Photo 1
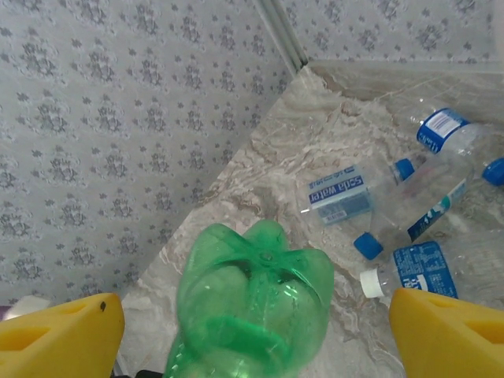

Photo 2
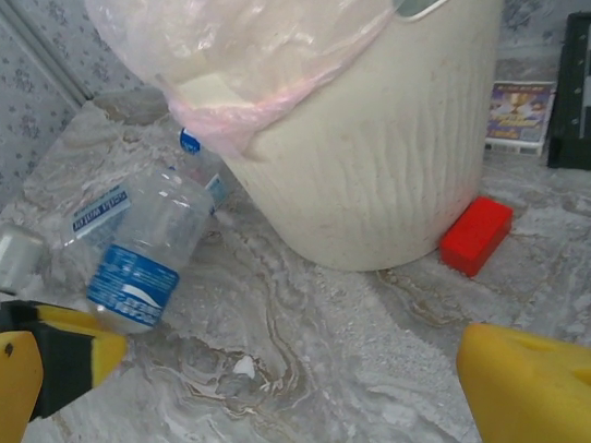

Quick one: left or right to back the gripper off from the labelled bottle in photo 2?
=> Right
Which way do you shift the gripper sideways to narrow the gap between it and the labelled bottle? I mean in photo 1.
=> Right
